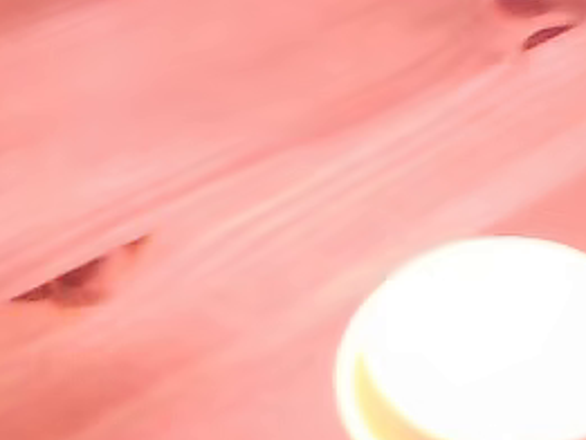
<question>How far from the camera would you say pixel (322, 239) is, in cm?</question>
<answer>About 22.3 cm.</answer>
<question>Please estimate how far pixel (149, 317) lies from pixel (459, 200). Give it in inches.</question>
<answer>About 2.8 in.</answer>
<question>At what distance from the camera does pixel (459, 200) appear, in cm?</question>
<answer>About 22.7 cm.</answer>
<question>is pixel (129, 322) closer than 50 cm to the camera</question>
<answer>Yes.</answer>
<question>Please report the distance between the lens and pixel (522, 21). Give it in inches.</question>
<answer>About 10.8 in.</answer>
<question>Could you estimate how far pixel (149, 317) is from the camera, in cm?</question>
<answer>About 21.2 cm.</answer>
